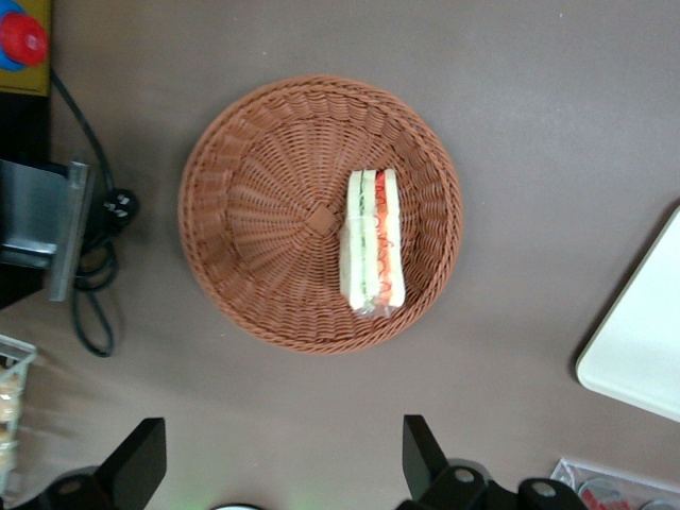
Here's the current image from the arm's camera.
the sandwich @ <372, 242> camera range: 39.1 centimetres.
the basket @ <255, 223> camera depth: 46.9 centimetres.
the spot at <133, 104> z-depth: 44.6 centimetres.
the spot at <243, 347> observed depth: 53.5 centimetres.
